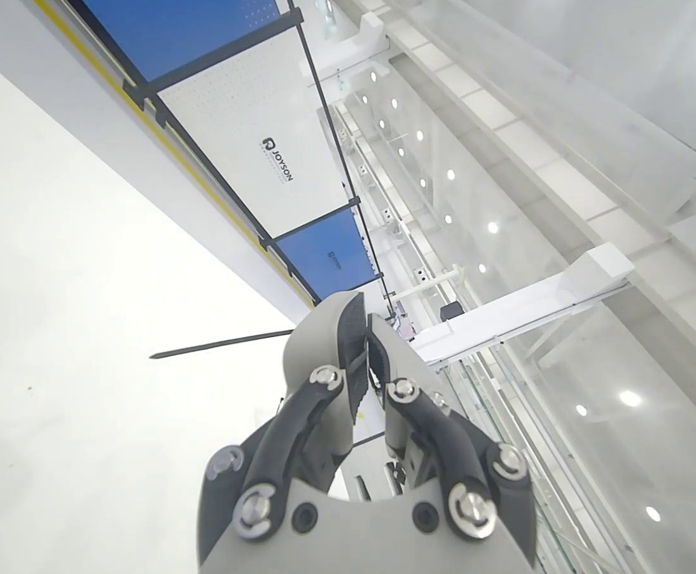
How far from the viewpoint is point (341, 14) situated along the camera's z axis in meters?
5.498

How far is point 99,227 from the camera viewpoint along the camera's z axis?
33.0 cm

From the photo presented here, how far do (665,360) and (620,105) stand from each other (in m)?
2.087

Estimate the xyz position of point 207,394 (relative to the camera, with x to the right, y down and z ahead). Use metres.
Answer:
(-0.184, 0.141, 0.381)

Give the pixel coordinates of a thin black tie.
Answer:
(252, 338)

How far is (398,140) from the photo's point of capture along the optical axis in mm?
5882

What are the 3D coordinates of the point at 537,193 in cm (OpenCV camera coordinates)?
(202.4, -100.0, 312.3)

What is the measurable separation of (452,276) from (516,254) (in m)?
1.343

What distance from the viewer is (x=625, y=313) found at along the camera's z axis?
2.470 metres

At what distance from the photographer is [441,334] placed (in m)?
2.949

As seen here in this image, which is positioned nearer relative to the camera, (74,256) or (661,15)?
(74,256)

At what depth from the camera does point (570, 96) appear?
8.604ft

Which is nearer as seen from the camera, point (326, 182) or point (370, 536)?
point (370, 536)

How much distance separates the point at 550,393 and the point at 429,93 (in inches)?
187.51

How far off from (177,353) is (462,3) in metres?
4.967

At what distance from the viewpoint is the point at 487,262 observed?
428.8 cm

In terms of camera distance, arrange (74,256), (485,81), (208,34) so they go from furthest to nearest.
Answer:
(485,81)
(208,34)
(74,256)

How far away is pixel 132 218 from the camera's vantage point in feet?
1.284
